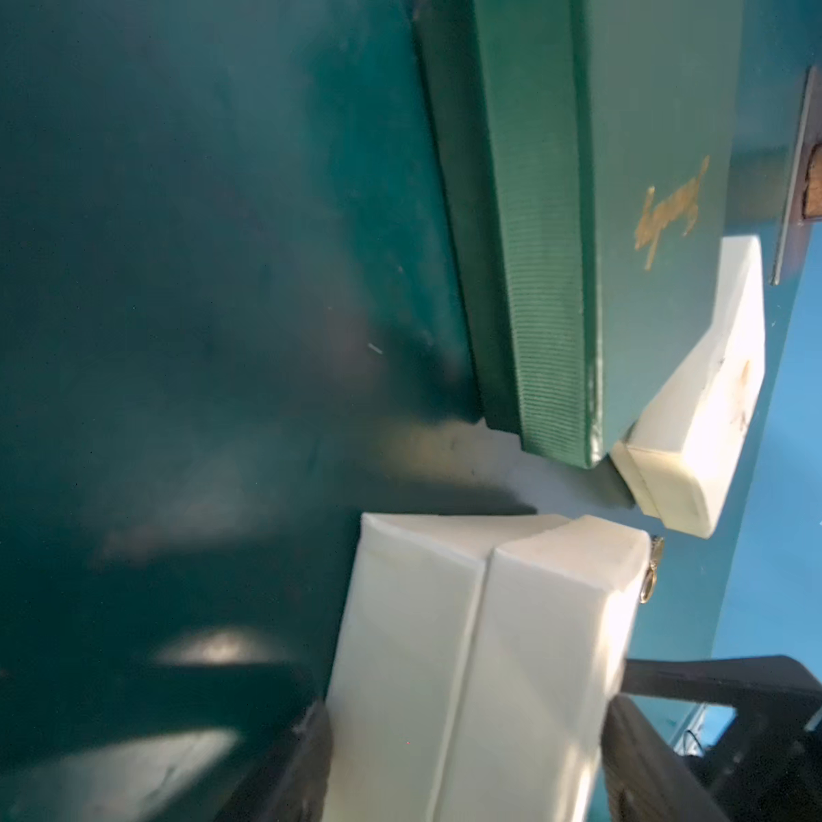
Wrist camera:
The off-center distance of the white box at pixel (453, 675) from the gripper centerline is 3 millimeters left.
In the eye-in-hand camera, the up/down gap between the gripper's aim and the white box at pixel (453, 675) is 16 millimeters up.
